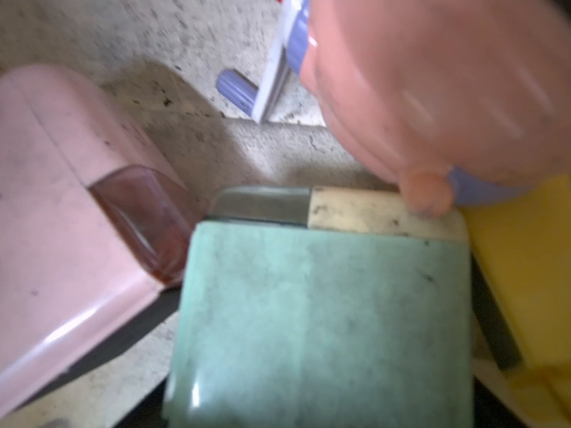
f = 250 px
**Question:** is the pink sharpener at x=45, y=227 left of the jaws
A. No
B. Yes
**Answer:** B. Yes

